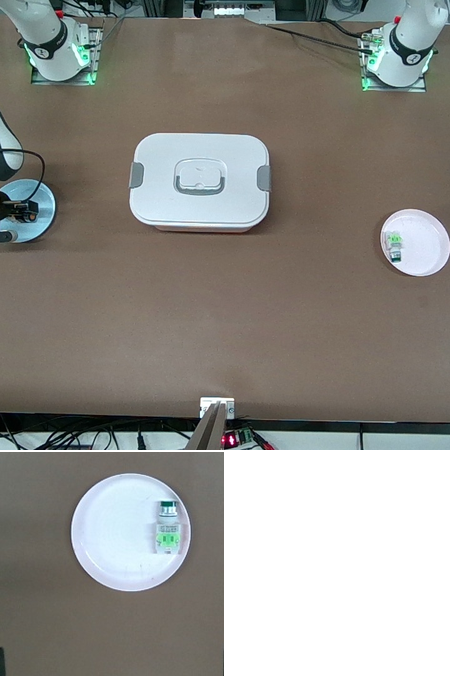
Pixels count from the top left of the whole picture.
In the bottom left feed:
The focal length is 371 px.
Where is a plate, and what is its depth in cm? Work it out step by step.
Position in the image: (114, 538)
Edge pixels: (88, 490), (172, 574)
Size in pixels = sqrt((172 - 88)^2 + (574 - 490)^2) = 119 px
Physical size ≈ 18.6 cm
Depth = focal length * physical size / size in pixels = 371 * 18.6 / 119 = 58.0 cm
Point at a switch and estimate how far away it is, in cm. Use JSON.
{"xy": [168, 531], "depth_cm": 55.7}
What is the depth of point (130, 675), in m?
0.612
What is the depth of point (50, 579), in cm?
59.5
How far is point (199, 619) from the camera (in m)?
0.602
